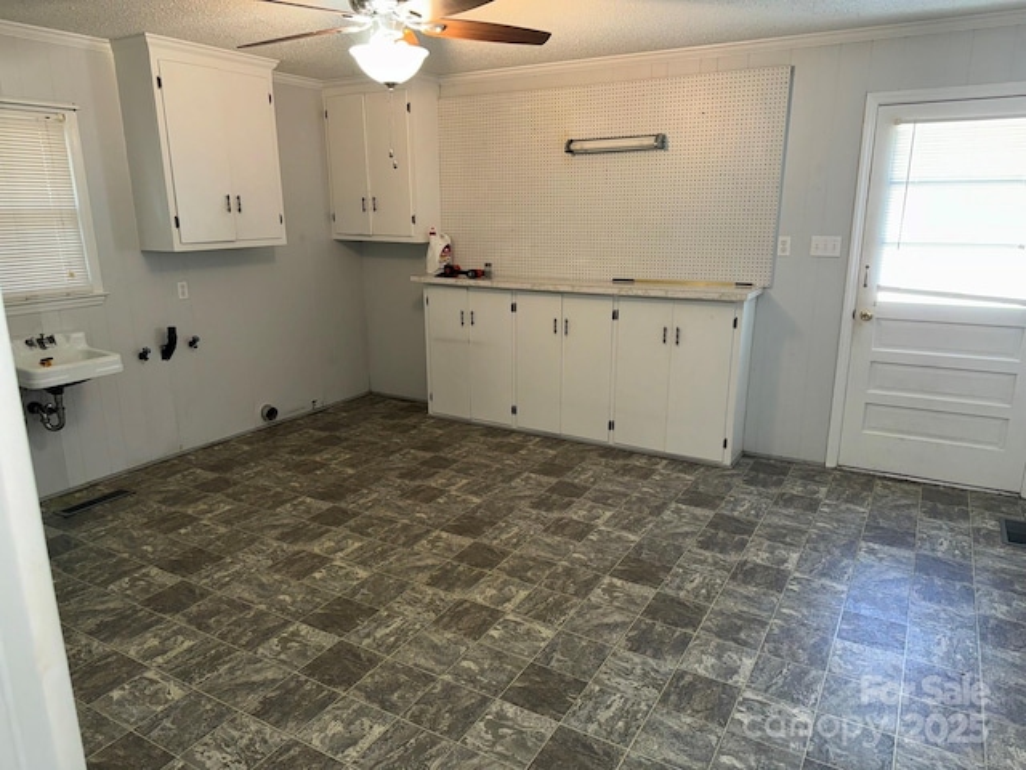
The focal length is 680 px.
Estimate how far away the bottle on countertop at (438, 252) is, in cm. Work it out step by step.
Endpoints: (434, 230), (434, 275)
Real size: about 33.2 cm
Apparent size = 275 - 230 = 45 px
Depth = focal length * real size / apparent size = 680 * 33.2 / 45 = 501.7 cm
